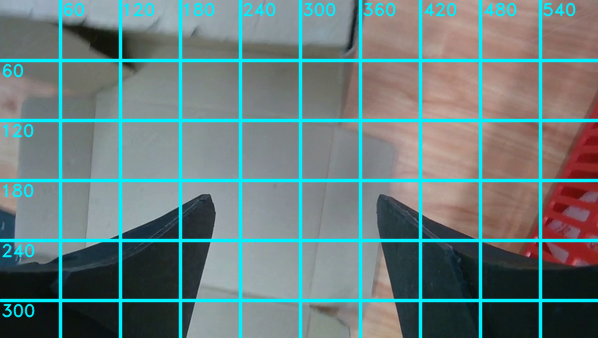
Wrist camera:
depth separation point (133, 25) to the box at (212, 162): 18.6 centimetres.
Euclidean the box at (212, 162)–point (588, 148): 32.2 centimetres.
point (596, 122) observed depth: 24.3 centimetres.
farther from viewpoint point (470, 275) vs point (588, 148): Point (588, 148).
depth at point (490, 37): 26.2 centimetres.
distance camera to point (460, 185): 27.6 centimetres.
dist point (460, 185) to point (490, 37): 13.2 centimetres.
